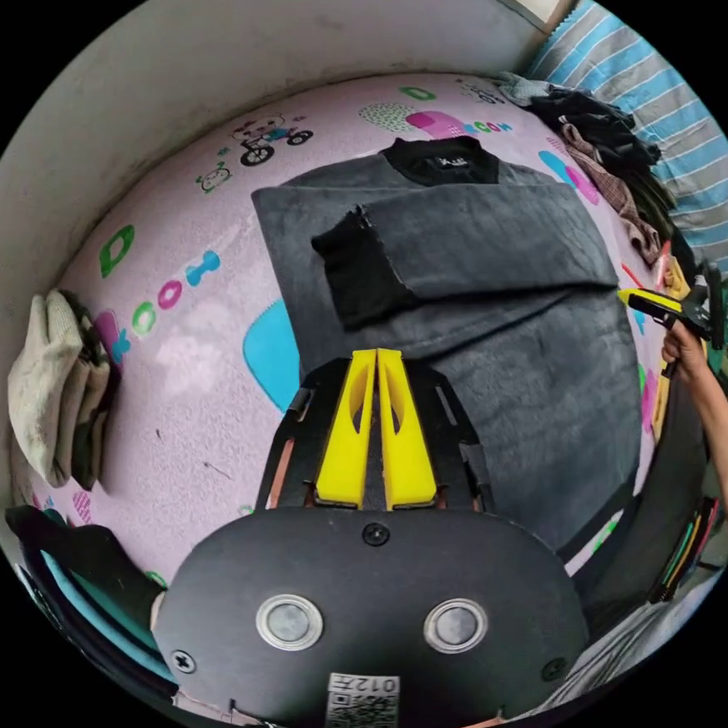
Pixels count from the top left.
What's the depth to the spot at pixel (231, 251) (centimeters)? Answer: ~22.0 centimeters.
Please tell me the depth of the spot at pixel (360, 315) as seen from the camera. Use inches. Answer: ~7.7 inches.
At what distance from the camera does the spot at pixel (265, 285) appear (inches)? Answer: ~8.6 inches.
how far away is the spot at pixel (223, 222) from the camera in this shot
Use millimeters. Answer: ~224 millimeters.
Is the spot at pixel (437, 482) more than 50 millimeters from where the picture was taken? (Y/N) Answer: Y.
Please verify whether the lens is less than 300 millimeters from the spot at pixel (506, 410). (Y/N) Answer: Y.
